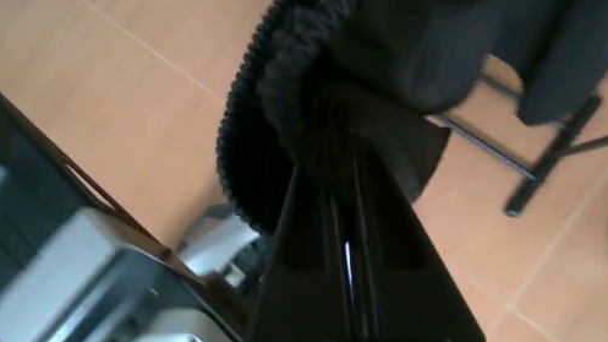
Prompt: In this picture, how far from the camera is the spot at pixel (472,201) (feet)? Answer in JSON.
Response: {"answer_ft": 3.7}

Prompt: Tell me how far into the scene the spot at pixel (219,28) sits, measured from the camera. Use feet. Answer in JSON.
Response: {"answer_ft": 4.3}

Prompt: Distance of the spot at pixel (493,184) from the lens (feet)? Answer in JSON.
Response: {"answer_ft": 3.7}

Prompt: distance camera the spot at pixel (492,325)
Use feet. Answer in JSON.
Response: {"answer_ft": 3.6}

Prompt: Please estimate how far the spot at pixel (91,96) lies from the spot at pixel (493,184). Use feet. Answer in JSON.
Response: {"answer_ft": 4.3}

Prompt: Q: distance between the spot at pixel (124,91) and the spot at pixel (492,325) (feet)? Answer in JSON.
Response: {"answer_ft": 4.4}

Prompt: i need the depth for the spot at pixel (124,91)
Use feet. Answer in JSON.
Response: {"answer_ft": 4.4}

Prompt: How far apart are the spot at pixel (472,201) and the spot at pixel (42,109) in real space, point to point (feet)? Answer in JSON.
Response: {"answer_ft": 4.7}

